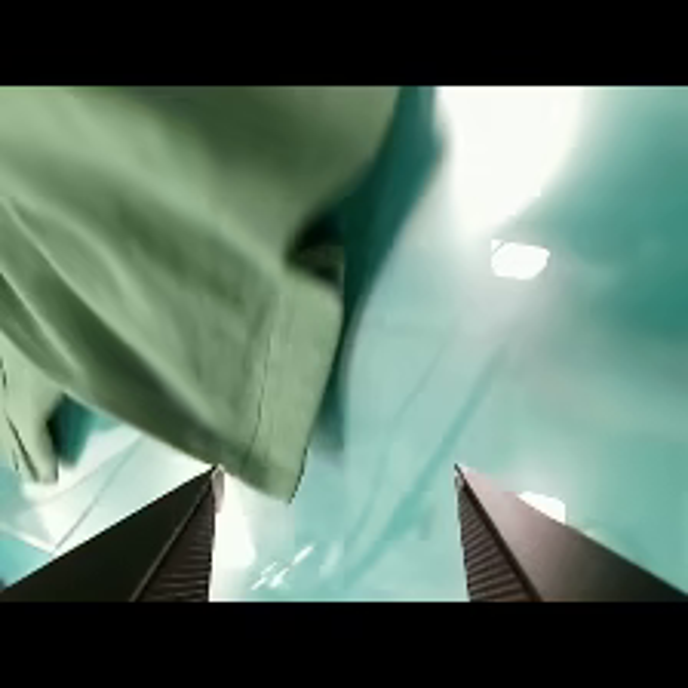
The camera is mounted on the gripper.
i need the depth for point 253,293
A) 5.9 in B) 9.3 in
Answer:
B
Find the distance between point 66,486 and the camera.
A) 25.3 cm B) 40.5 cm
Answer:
B
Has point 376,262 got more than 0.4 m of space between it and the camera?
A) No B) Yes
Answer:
A
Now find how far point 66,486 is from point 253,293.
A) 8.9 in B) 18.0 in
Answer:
A
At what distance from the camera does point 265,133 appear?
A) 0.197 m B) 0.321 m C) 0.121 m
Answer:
A
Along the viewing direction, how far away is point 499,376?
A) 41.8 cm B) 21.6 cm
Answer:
B
